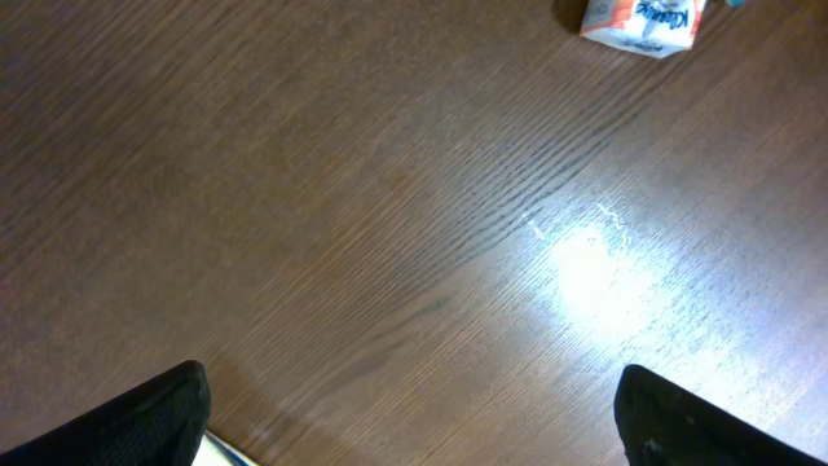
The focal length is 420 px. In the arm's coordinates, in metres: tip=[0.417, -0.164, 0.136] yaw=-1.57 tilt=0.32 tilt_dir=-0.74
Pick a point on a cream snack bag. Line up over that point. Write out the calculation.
Cream snack bag: pixel (642, 26)
Spot straight below the gripper: (355, 246)
Error right in the image ≈ 0.140 m
Error up in the image ≈ 0.113 m
Image right, in the arm's axes = (cos(yaw), sin(yaw)) = (cos(-1.57), sin(-1.57)) = (0.001, -1.000)
Image up, in the arm's axes = (-sin(yaw), cos(yaw)) = (1.000, 0.001)
Move = error right · image right + error up · image up = 0.140 · (0.001, -1.000) + 0.113 · (1.000, 0.001) = (0.113, -0.140) m
Goal = tip + move = (0.417, -0.164) + (0.113, -0.140) = (0.530, -0.304) m
Distance to move = √(0.113² + (-0.140)²) = 0.180 m
Already lined up (within 0.02 m)? 0.180 ≥ 0.02, so no
